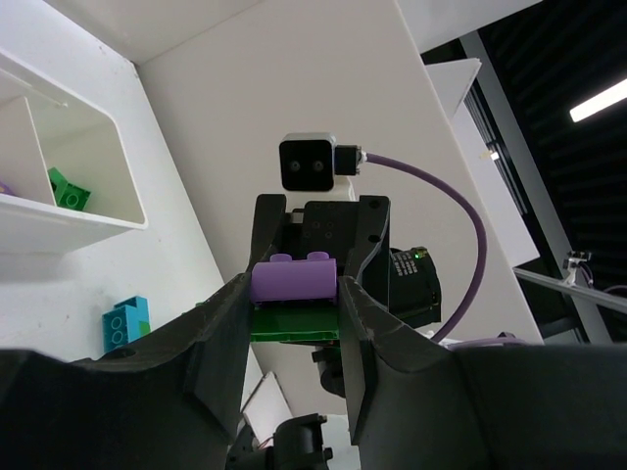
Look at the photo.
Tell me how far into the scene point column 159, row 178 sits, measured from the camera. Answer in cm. That's 69.1 centimeters.
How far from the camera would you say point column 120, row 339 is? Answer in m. It's about 0.405 meters away.
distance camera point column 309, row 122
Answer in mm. Depth: 790 millimeters.
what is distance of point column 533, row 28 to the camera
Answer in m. It's roughly 2.832 meters from the lens.
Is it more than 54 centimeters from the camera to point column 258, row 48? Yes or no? Yes
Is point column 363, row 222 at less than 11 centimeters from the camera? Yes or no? No
